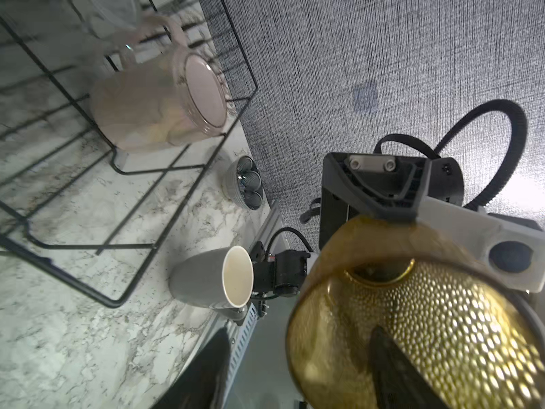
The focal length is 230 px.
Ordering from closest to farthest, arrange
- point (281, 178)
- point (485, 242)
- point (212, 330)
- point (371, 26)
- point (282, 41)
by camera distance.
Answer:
1. point (485, 242)
2. point (212, 330)
3. point (371, 26)
4. point (282, 41)
5. point (281, 178)

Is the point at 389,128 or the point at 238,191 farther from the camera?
the point at 389,128

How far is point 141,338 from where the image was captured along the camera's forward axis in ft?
0.997

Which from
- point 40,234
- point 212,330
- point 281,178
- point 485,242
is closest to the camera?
point 485,242

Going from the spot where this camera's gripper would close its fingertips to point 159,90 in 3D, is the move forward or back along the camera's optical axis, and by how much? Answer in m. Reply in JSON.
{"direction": "forward", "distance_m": 0.146}

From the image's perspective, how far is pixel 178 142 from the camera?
0.952ft

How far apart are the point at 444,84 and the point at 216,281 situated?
0.666m

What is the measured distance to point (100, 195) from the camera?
292mm

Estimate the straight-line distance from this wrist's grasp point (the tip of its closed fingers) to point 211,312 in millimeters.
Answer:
374

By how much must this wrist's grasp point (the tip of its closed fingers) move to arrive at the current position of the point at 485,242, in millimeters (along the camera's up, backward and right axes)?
(31, -37, 125)

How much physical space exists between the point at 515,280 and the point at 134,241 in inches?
15.01

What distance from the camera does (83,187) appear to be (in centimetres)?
27.8

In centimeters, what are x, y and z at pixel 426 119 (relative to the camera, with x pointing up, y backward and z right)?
(21.4, -57.1, 41.4)

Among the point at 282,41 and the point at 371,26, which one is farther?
the point at 282,41

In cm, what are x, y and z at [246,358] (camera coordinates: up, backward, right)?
(-30.8, -49.1, -5.2)

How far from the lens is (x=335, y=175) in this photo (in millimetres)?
129

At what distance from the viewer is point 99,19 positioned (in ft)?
0.738

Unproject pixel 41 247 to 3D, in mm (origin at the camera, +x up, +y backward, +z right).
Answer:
(-37, -236, -210)

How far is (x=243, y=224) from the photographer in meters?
0.571

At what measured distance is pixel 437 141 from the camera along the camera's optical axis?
0.584m

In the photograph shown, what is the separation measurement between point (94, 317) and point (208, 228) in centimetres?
21.4

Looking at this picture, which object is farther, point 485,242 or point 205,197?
point 205,197

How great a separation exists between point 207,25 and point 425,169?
0.635 meters

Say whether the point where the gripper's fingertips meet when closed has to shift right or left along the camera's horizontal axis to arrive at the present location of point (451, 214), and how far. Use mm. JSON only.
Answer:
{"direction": "right", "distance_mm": 112}

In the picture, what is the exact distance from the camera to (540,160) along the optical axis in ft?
1.739

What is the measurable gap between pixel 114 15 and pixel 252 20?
1.569 feet

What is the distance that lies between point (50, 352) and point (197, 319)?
0.610 ft
